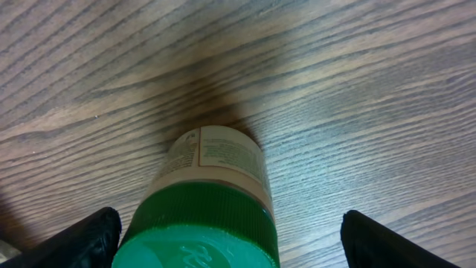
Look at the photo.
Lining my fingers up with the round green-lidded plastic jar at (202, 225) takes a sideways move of 0.010 m left.
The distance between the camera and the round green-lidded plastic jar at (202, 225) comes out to 0.076 m.
